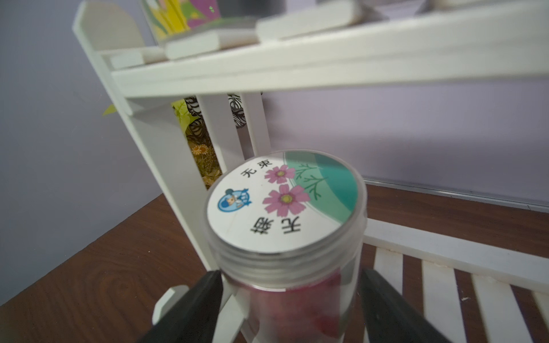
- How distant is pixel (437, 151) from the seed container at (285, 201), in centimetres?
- 43.4 centimetres.
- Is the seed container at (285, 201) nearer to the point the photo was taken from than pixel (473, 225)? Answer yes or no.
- Yes.
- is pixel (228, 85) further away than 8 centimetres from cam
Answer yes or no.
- No.
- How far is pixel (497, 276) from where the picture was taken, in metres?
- 0.132 metres.
